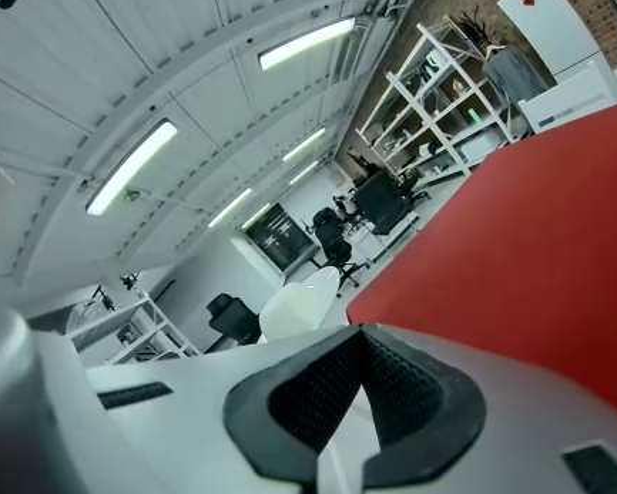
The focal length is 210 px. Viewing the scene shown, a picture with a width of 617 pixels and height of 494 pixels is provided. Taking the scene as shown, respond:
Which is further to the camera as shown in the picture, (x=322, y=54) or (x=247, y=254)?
(x=247, y=254)

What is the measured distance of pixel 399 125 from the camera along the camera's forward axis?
3.55 meters

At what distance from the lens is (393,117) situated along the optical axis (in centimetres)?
360.3

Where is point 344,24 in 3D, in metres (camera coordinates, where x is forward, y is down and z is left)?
(1.645, -2.405, -0.222)

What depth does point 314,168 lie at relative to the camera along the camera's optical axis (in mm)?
5283

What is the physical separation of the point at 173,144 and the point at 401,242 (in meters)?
3.22

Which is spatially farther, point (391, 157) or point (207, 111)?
point (391, 157)

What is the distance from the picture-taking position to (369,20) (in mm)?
1905

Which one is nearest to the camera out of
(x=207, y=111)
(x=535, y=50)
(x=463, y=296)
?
(x=463, y=296)

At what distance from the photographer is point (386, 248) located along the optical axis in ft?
8.83

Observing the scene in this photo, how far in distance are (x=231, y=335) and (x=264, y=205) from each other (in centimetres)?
341.0

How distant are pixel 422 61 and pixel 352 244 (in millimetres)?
2884

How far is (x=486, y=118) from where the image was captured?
164.1cm

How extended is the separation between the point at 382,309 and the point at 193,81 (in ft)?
8.56

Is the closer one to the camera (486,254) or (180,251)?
(486,254)

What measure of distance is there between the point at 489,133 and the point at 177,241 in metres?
6.26

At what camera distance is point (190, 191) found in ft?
11.02

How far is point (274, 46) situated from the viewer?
1598 mm

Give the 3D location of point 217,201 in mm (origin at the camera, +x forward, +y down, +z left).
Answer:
(4986, -1005, 2137)

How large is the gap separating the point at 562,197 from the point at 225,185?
511.5 cm

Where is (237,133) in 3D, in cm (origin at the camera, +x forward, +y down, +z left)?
(321.8, -175.7, 120.5)

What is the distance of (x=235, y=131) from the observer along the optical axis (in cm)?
316.5

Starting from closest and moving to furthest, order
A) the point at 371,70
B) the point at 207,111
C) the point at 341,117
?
the point at 207,111 → the point at 371,70 → the point at 341,117
